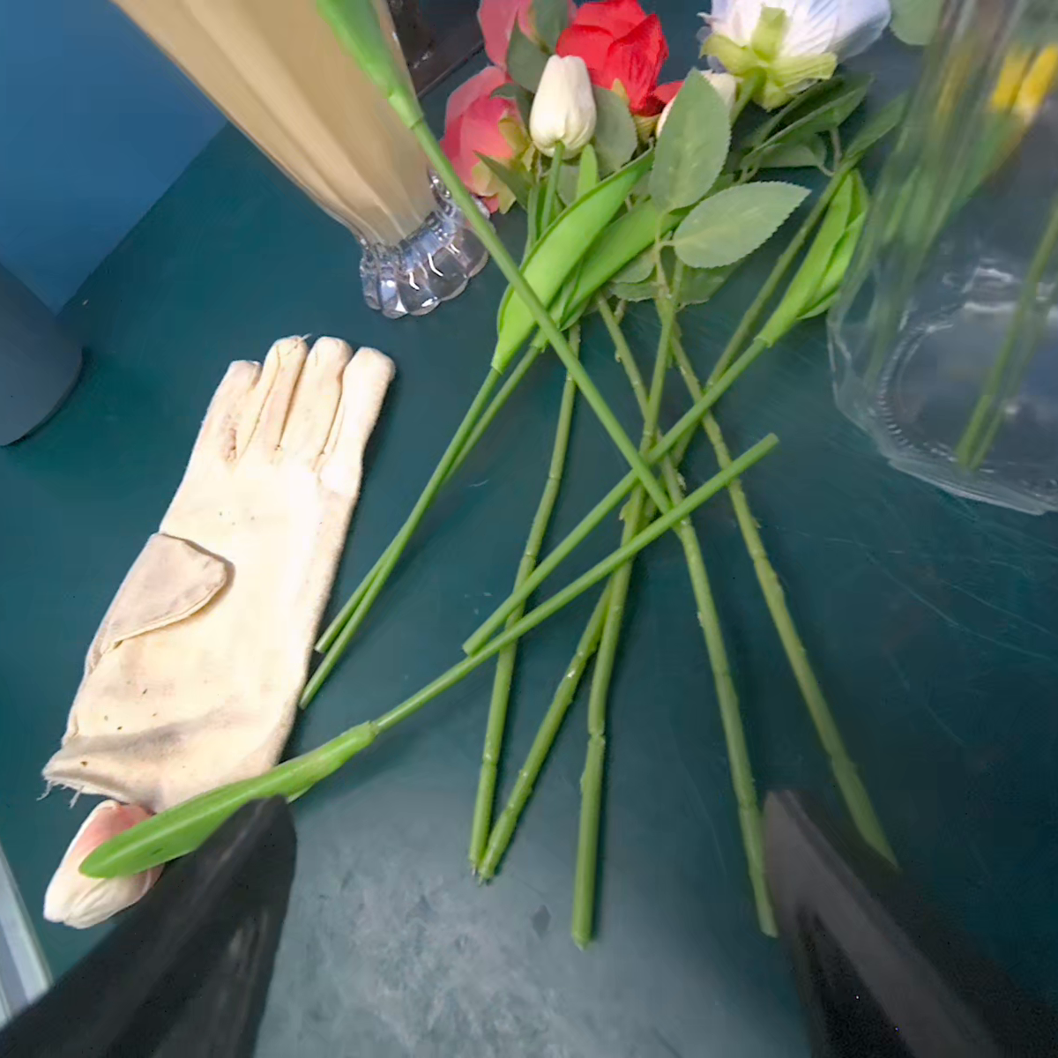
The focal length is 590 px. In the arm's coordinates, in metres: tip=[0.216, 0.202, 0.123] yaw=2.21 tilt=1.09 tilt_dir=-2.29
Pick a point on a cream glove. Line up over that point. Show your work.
Cream glove: at (182, 714)
Going straight down, the gripper lands at: (652, 884)
Error right in the picture ~ -0.212 m
Error up in the picture ~ 0.065 m
Picture right, in the arm's axes = (cos(yaw), sin(yaw)) = (cos(2.21), sin(2.21)) = (-0.597, 0.803)
Picture up, in the arm's axes = (-sin(yaw), cos(yaw)) = (-0.803, -0.597)
Move = error right * picture right + error up * picture up = -0.212 * (-0.597, 0.803) + 0.065 * (-0.803, -0.597) = (0.074, -0.209) m
Goal = tip + move = (0.216, 0.202) + (0.074, -0.209) = (0.290, -0.007) m
Length of the move = sqrt(0.074**2 + (-0.209)**2) = 0.222 m
Lined up already (within 0.02 m)? 0.222 >= 0.02, so no
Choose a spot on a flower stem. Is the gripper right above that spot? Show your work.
Flower stem: at (563, 420)
Going straight down, the gripper lands at: (652, 884)
Error right in the picture ~ -0.019 m
Error up in the picture ~ 0.175 m
Picture right, in the arm's axes = (cos(yaw), sin(yaw)) = (cos(2.21), sin(2.21)) = (-0.597, 0.803)
Picture up, in the arm's axes = (-sin(yaw), cos(yaw)) = (-0.803, -0.597)
Move = error right * picture right + error up * picture up = -0.019 * (-0.597, 0.803) + 0.175 * (-0.803, -0.597) = (-0.129, -0.120) m
Goal = tip + move = (0.216, 0.202) + (-0.129, -0.120) = (0.087, 0.082) m
Length of the move = sqrt((-0.129)**2 + (-0.120)**2) = 0.176 m
Lined up (within 0.02 m)? 0.176 >= 0.02, so no
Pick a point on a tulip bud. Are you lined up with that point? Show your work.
Tulip bud: at (563, 104)
Going straight down, the gripper lands at: (652, 884)
Error right in the picture ~ 0.006 m (measured parallel to the ground, though from here the point appears left of the landing spot)
Error up in the picture ~ 0.313 m
Picture right, in the arm's axes = (cos(yaw), sin(yaw)) = (cos(2.21), sin(2.21)) = (-0.597, 0.803)
Picture up, in the arm's axes = (-sin(yaw), cos(yaw)) = (-0.803, -0.597)
Move = error right * picture right + error up * picture up = 0.006 * (-0.597, 0.803) + 0.313 * (-0.803, -0.597) = (-0.255, -0.182) m
Goal = tip + move = (0.216, 0.202) + (-0.255, -0.182) = (-0.039, 0.020) m
Length of the move = sqrt((-0.255)**2 + (-0.182)**2) = 0.313 m
Lined up (within 0.02 m)? 0.313 >= 0.02, so no
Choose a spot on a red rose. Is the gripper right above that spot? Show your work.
Red rose: at (616, 38)
Going straight down, the gripper lands at: (652, 884)
Error right in the picture ~ 0.037 m (measured parallel to the ground, though from here the point appears left of the landing spot)
Error up in the picture ~ 0.354 m
Picture right, in the arm's axes = (cos(yaw), sin(yaw)) = (cos(2.21), sin(2.21)) = (-0.597, 0.803)
Picture up, in the arm's axes = (-sin(yaw), cos(yaw)) = (-0.803, -0.597)
Move = error right * picture right + error up * picture up = 0.037 * (-0.597, 0.803) + 0.354 * (-0.803, -0.597) = (-0.306, -0.182) m
Goal = tip + move = (0.216, 0.202) + (-0.306, -0.182) = (-0.090, 0.020) m
Length of the move = sqrt((-0.306)**2 + (-0.182)**2) = 0.356 m
Lined up (within 0.02 m)? 0.356 >= 0.02, so no
